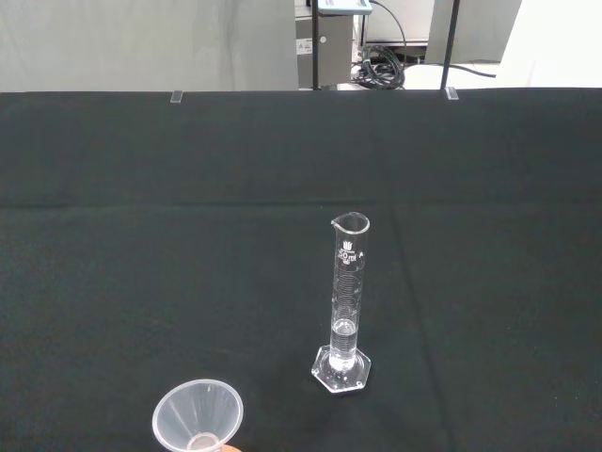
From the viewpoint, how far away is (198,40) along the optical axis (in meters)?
1.744

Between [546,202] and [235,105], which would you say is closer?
[546,202]

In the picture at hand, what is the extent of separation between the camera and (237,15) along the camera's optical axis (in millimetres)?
1734

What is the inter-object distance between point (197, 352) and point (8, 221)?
0.351 meters

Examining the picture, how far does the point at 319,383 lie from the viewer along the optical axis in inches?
22.82

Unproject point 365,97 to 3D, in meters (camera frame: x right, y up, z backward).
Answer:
(0.112, 0.235, -1.042)

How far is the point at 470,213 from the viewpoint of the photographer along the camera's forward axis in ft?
2.597

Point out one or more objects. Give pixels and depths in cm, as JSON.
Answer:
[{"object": "funnel", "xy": [199, 418], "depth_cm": 43.3}, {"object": "graduated cylinder", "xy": [346, 303], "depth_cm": 51.8}]

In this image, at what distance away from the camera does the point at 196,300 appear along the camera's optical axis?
665mm

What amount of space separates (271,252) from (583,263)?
38.9 cm

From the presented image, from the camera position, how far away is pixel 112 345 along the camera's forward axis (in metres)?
0.616

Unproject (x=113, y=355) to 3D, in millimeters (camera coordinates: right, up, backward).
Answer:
(-199, -135, -606)

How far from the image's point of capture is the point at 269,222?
0.773 meters

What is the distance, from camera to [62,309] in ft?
2.146

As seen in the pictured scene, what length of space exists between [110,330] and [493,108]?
0.739 m

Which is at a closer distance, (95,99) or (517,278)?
(517,278)

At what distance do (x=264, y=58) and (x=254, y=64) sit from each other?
38 mm

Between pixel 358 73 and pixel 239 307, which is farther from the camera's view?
pixel 358 73
